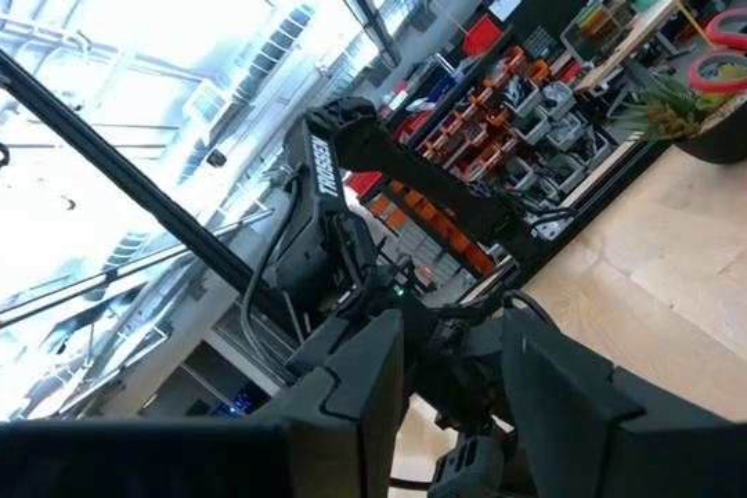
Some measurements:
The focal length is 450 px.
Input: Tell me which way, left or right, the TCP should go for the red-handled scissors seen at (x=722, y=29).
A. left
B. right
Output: B. right
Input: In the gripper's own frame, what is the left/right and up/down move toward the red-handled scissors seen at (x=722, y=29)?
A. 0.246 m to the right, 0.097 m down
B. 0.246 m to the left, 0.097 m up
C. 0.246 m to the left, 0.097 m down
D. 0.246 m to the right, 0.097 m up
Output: D. 0.246 m to the right, 0.097 m up
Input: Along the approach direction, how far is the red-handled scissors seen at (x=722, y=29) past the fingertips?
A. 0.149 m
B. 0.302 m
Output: B. 0.302 m
